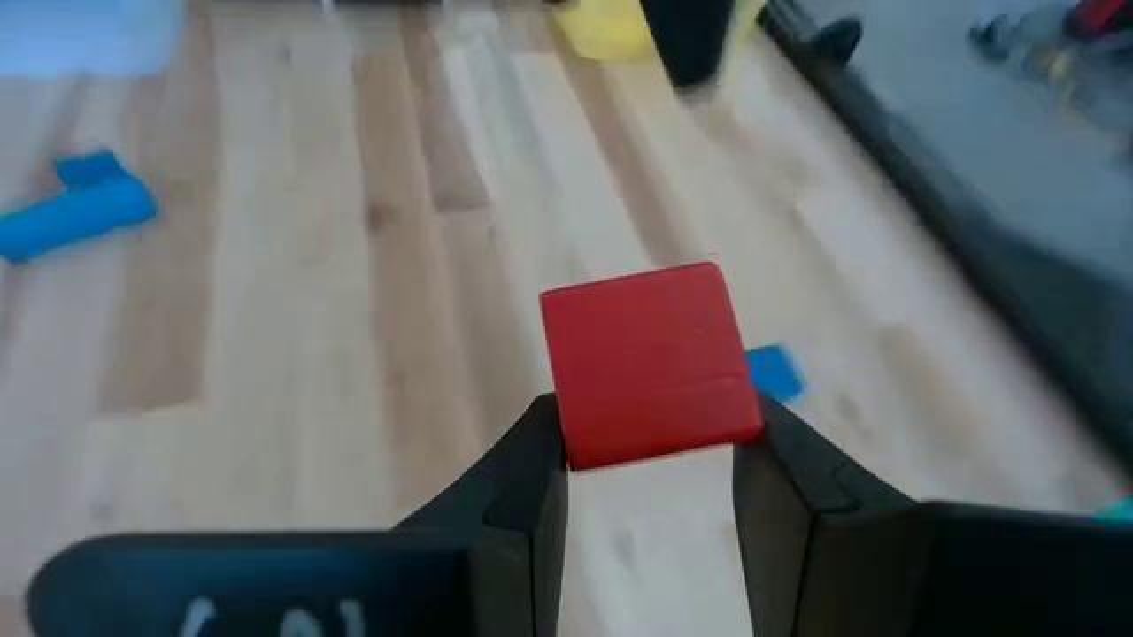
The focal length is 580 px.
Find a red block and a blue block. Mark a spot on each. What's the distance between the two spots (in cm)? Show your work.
Red block: pixel (655, 390), depth ≈ 9.2 cm
Blue block: pixel (781, 379), depth ≈ 31.5 cm
Difference across the image ≈ 10.2 cm
Depth difference = 31.5 - 9.2 = 22.3 cm
Total distance = √(difference across the image² + depth difference²) = √(10.2² + 22.3²) = 24.5 cm
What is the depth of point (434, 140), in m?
0.42
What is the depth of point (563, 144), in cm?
43.8
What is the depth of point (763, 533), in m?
0.07
